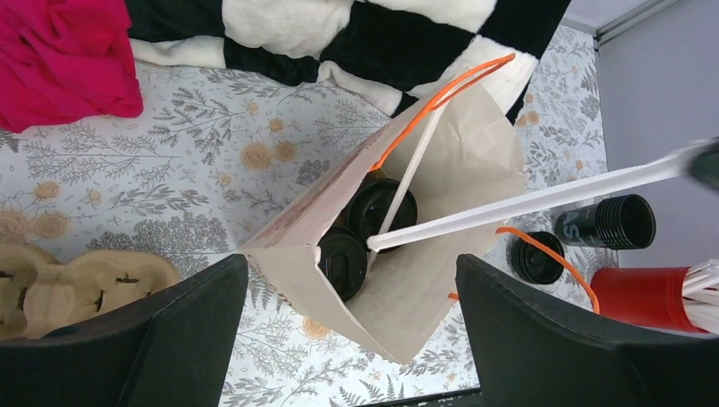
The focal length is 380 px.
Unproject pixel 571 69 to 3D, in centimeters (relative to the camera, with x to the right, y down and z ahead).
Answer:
(45.2, -28.5, 81.5)

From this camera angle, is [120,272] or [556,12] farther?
[556,12]

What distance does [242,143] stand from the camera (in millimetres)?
514

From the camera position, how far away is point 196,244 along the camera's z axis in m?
0.47

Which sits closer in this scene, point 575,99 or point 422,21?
point 422,21

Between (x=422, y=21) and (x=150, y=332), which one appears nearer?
(x=150, y=332)

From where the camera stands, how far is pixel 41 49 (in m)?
0.37

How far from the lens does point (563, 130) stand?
774 millimetres

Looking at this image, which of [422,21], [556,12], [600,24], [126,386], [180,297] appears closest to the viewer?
[126,386]

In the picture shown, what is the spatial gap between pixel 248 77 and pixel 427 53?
0.24 metres

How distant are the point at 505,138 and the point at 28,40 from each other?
1.553 feet

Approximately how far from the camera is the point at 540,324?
81 mm

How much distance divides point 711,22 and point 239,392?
1023 millimetres

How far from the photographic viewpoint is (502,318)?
10.3 cm

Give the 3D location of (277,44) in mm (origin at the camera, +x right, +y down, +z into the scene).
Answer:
(-103, -199, 480)

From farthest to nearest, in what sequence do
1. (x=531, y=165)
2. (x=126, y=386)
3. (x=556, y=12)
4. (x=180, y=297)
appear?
(x=531, y=165), (x=556, y=12), (x=180, y=297), (x=126, y=386)

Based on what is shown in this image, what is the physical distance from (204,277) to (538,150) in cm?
74.6

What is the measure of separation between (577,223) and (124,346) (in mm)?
737

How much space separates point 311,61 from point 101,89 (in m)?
0.26

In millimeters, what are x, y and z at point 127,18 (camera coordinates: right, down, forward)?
(-254, -203, 419)

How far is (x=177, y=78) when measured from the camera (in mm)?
494

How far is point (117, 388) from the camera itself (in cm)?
6.8

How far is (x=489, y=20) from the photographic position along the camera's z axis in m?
0.47
